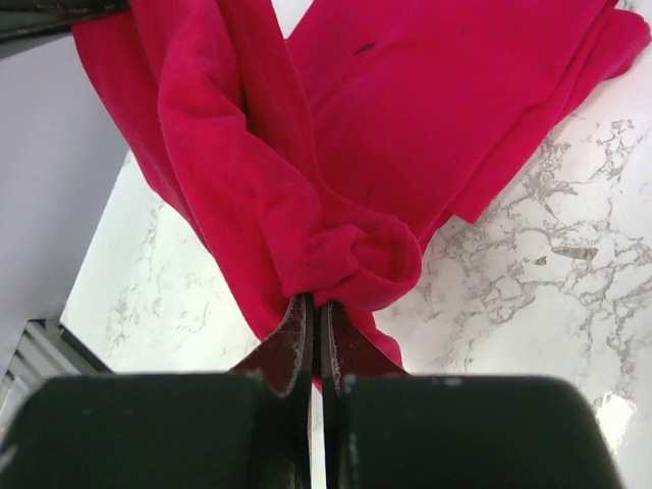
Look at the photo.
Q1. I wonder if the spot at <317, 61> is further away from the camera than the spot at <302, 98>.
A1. Yes

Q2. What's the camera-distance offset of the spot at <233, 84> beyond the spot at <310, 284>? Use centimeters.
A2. 2.2

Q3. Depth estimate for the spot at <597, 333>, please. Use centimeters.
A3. 25.4

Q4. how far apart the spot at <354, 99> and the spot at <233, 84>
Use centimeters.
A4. 17.3

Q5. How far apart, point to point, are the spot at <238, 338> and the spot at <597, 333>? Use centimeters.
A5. 28.5

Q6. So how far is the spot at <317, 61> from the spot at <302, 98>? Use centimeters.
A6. 19.6

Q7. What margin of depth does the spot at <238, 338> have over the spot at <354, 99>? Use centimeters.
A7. 6.6

